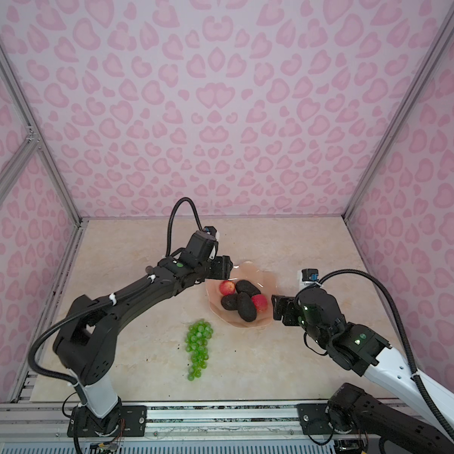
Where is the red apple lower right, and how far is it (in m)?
(261, 303), 0.900 m
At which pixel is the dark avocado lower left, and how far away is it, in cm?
(246, 307), 87.8 cm
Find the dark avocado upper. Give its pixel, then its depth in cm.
(229, 302), 91.6 cm
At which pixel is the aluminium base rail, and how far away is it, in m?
(284, 420), 0.758 m
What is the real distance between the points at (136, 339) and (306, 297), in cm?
55.1
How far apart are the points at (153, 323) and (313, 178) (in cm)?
81.5
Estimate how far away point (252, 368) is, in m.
0.837
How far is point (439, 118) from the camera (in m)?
0.800
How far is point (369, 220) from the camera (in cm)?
113.7
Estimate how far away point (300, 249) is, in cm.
112.3
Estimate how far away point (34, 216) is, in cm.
98.0
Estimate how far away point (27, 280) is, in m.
0.945
